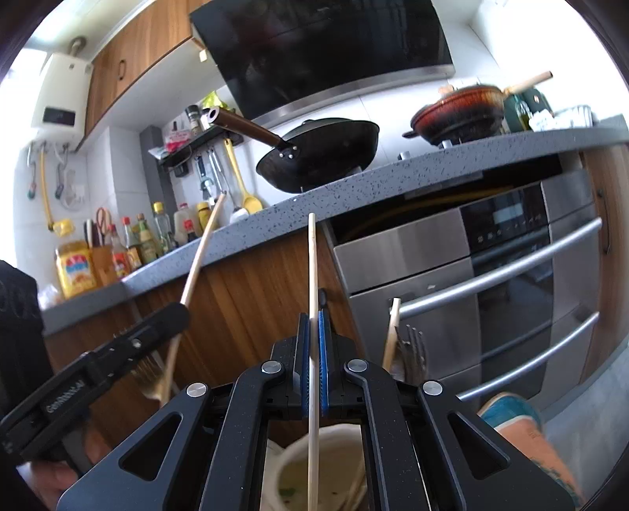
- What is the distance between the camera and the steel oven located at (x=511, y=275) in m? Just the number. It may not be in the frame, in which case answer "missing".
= 0.265
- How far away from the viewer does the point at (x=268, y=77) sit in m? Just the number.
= 0.701
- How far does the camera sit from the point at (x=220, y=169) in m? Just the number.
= 0.890
